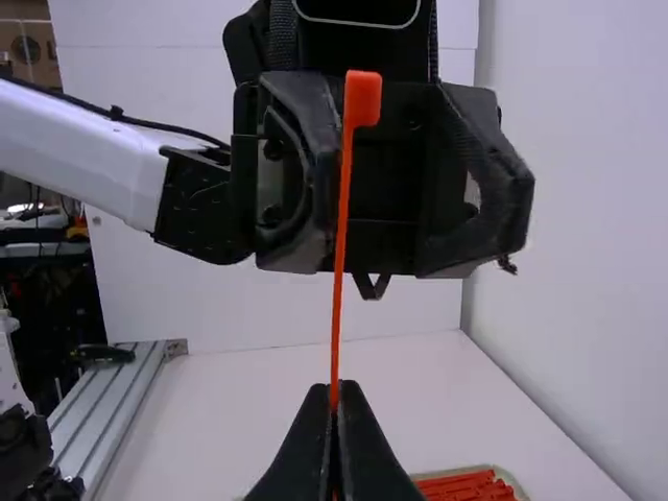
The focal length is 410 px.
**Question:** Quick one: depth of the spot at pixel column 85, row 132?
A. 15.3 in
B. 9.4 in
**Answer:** B

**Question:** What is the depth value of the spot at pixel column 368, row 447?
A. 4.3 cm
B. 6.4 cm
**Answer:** B

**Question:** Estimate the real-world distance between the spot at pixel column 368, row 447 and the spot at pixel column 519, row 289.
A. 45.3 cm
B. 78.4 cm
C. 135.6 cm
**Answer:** B

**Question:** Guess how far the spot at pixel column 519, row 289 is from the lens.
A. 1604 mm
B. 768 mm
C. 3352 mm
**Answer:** B

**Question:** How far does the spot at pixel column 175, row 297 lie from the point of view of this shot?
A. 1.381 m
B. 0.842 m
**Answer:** B

